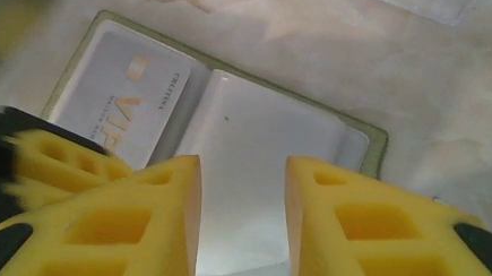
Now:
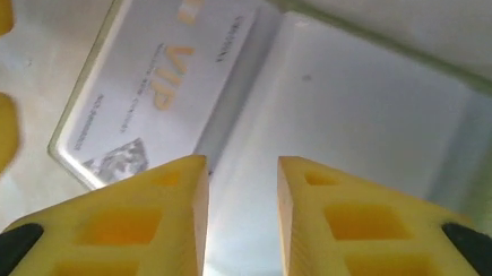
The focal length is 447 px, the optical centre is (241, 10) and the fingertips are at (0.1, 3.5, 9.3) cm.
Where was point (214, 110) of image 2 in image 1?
[156, 148]
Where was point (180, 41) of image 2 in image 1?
[129, 93]
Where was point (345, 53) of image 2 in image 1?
[258, 100]
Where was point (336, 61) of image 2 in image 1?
[251, 106]
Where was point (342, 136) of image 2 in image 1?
[254, 163]
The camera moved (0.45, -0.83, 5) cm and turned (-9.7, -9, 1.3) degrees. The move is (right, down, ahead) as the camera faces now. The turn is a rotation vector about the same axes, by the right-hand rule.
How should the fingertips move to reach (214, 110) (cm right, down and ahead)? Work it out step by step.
In image 1: (156, 148)
Lens distortion: small
Without the rotation = (156, 148) rotated by (9.7, 9, -1.3) degrees = (231, 68)
Disparity in y = 68 - 110 = -42 px
Pixels from centre = 68 - 10 = 58 px
Depth = (focal length × move down - pixels from centre × move ahead) / disparity = (447 × (-0.83) - 58 × 5) / (-42) = (-371.01 - 290) / (-42) = -661.01 / (-42) = 15.7 cm
Right of the camera = (x - centre x) × depth / focal length = (214 - 241) × 15.7 / 447 = -0.9 cm
Down from the camera = (y - centre y) × depth / focal length = (110 - 10) × 15.7 / 447 = 3.5 cm
From the fingertips = (right, down, depth) - fingertips = (-0.9, 3.5, 15.7) - (0.1, 3.5, 9.3) = (-1.0, 0.0, 6.4) cm
Between the fingers? no
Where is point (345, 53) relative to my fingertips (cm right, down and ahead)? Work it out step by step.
In image 1: (258, 100)
Lens distortion: small
Without the rotation = (258, 100) rotated by (9.7, 9, -1.3) degrees = (330, 23)
Disparity in y = 23 - 53 = -30 px
Pixels from centre = 23 - 10 = 13 px
Depth = (focal length × move down - pixels from centre × move ahead) / disparity = (447 × (-0.83) - 13 × 5) / (-30) = (-371.01 - 65) / (-30) = -436.01 / (-30) = 14.5 cm
Right of the camera = (x - centre x) × depth / focal length = (345 - 241) × 14.5 / 447 = 3.4 cm
Down from the camera = (y - centre y) × depth / focal length = (53 - 10) × 14.5 / 447 = 1.4 cm
From the fingertips = (right, down, depth) - fingertips = (3.4, 1.4, 14.5) - (0.1, 3.5, 9.3) = (3.3, -2.1, 5.2) cm
Between the fingers? no
